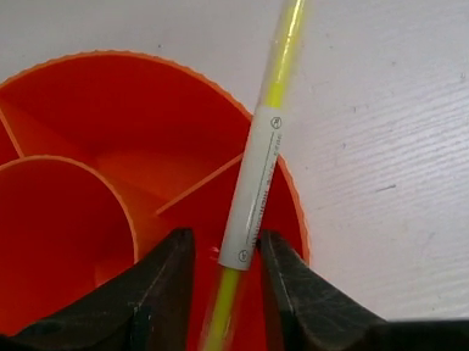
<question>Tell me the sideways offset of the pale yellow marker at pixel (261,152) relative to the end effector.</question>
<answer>11 mm to the right to line up with the pale yellow marker at pixel (261,152).</answer>
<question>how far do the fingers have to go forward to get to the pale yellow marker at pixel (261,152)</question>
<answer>That'd be 14 mm.</answer>
